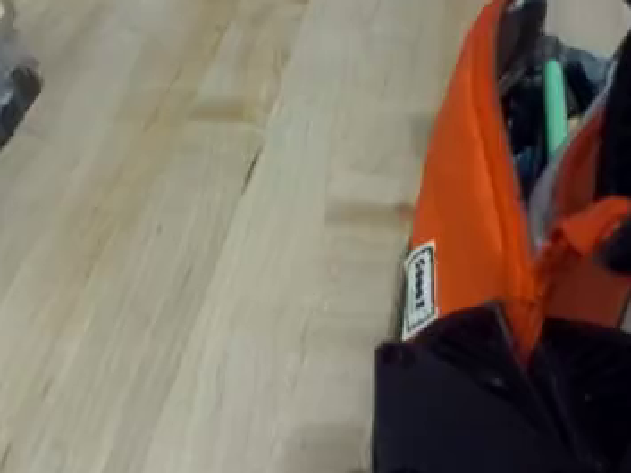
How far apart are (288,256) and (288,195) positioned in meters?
0.037

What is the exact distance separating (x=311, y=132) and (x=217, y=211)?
0.070 meters

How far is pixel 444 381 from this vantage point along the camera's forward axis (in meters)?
0.139

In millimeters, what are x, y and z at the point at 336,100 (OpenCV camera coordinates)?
(13, -77, 374)

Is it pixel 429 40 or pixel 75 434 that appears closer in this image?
pixel 75 434

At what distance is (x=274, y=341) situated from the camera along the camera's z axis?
11.45 inches

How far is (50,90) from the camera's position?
392 mm

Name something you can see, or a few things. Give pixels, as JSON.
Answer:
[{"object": "orange bag", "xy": [469, 168]}, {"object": "light green pen", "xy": [553, 97]}]

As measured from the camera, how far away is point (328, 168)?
0.346m

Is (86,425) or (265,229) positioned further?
(265,229)

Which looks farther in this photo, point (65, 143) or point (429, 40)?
point (429, 40)

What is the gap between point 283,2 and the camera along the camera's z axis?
1.392ft

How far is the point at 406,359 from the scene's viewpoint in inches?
5.75

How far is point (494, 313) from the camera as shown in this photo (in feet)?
0.544

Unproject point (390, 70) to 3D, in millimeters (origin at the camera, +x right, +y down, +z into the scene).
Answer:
(45, -97, 385)

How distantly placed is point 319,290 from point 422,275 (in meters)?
0.089

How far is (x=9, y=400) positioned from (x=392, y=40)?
0.929ft

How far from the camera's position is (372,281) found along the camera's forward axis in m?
0.305
